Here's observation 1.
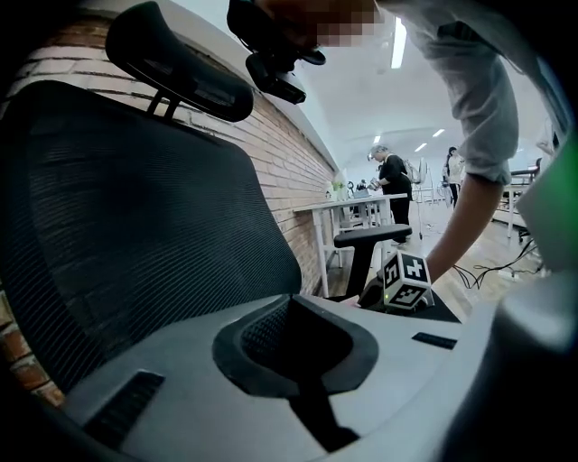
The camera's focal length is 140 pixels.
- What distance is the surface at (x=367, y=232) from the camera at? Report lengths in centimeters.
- ~44.0 cm
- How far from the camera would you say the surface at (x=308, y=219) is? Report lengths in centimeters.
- ~109.6 cm
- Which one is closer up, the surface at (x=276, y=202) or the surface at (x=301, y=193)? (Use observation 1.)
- The surface at (x=276, y=202)
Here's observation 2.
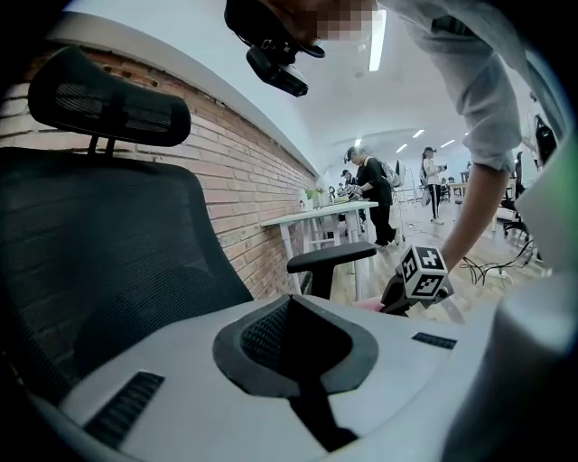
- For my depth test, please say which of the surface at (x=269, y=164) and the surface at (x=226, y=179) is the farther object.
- The surface at (x=269, y=164)
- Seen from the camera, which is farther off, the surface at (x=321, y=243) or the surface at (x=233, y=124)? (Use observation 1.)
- The surface at (x=321, y=243)
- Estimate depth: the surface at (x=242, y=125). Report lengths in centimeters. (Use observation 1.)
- ~48.0 cm
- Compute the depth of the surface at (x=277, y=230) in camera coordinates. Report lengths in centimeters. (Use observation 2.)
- ~104.5 cm
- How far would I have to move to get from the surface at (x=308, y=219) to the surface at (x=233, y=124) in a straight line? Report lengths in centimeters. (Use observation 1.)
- ~83.1 cm
